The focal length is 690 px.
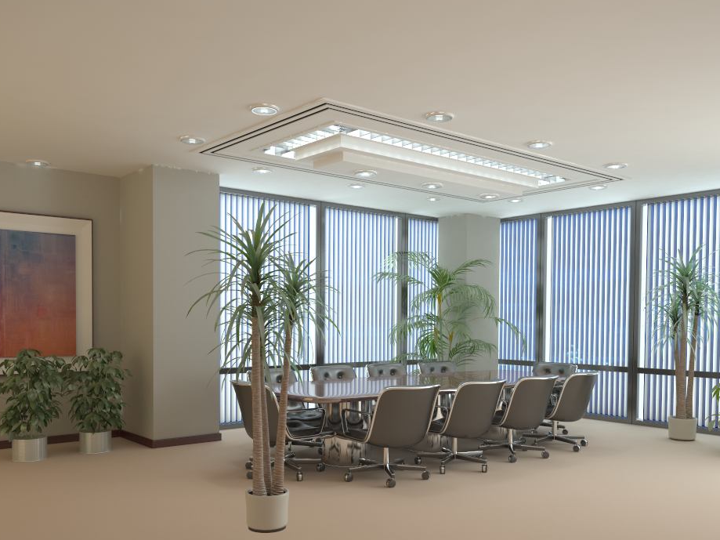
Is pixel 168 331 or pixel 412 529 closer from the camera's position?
pixel 412 529

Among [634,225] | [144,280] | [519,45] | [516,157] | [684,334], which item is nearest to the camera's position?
[519,45]

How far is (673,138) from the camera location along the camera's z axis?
6.37m

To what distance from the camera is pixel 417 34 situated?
13.6 ft

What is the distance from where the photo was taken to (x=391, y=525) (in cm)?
456

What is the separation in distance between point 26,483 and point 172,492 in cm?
132

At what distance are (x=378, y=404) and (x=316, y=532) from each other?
1445 millimetres

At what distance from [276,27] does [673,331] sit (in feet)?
21.0

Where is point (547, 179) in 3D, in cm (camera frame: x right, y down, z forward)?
(221, -105, 835)

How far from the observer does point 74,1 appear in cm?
374

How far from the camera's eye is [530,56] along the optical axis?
4470 millimetres

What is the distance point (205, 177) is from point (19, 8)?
408cm

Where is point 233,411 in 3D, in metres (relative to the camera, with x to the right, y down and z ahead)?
(-1.64, 1.82, 8.76)

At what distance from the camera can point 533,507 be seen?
16.6 feet

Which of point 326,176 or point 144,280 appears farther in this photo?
point 326,176

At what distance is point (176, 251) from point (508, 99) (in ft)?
13.1

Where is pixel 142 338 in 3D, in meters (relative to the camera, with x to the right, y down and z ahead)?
(-2.39, 0.76, 7.56)

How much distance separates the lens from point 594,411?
32.3 ft

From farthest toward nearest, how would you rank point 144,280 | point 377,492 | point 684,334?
1. point 684,334
2. point 144,280
3. point 377,492

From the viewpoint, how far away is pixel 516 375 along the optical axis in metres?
8.23

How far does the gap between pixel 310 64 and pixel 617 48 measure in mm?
1888

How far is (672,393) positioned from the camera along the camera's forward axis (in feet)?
29.8

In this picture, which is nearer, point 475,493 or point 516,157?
point 475,493
